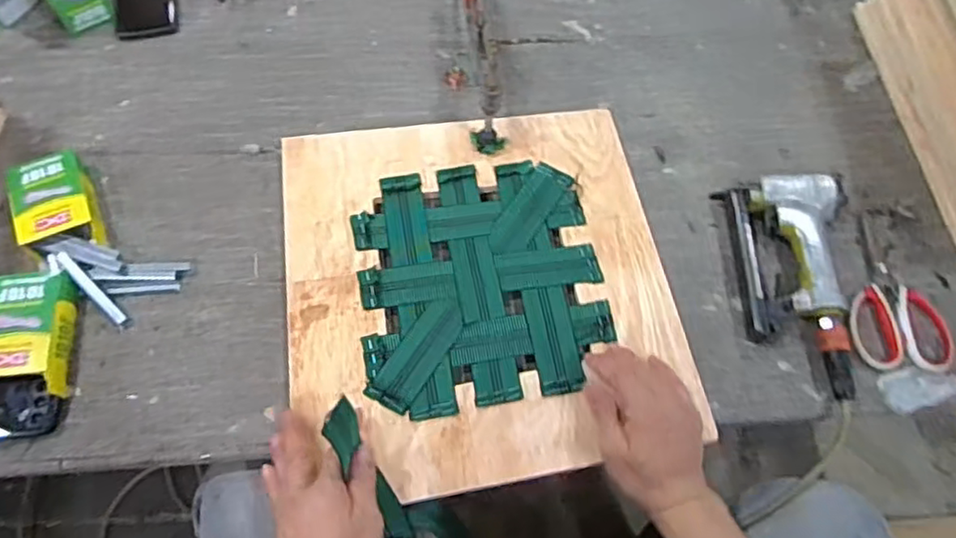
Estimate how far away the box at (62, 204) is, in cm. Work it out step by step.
Endpoints: (6, 198), (98, 199)
Actual size: about 10.2 cm
Size in the image = sqrt((98 - 6)^2 + (199 - 198)^2) = 92 px
Focal length: about 650 px
Depth = focal length * actual size / size in the image = 650 * 10.2 / 92 = 72.1 cm
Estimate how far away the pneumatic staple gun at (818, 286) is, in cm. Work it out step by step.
Endpoints: (826, 174), (837, 400)
Actual size: about 24.4 cm
Size in the image = sqrt((837 - 826)^2 + (400 - 174)^2) = 226 px
Depth = focal length * actual size / size in the image = 650 * 24.4 / 226 = 70.2 cm
